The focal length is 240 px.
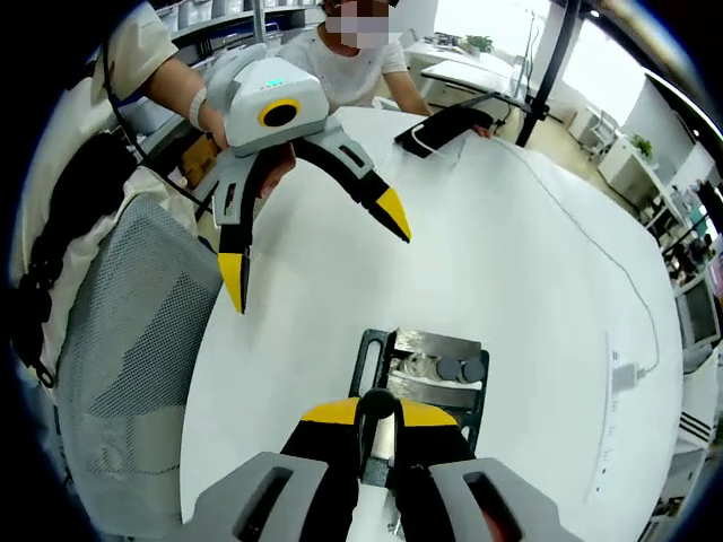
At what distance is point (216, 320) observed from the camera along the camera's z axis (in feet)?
0.776

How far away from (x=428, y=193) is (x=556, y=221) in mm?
256

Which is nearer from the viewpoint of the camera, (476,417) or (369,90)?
(476,417)

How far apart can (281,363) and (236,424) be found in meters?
0.089

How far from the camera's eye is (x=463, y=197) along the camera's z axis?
0.335 m

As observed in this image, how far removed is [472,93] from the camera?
2406 mm

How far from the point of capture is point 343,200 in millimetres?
318

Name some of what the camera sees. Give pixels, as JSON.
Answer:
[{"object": "mesh chair", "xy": [125, 374]}]

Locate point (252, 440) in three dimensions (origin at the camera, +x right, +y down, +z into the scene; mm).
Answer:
(-125, 159, 185)

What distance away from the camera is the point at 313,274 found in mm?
266

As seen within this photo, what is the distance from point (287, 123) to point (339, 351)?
20.7 centimetres

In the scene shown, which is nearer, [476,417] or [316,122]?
[316,122]

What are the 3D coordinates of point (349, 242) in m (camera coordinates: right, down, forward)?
(-0.030, -0.053, 0.287)

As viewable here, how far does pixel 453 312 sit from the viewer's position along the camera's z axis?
0.256 metres

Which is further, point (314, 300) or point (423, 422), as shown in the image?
point (314, 300)

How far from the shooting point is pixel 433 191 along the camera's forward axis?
1.100 ft

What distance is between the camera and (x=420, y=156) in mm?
372

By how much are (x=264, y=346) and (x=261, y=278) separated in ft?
0.268
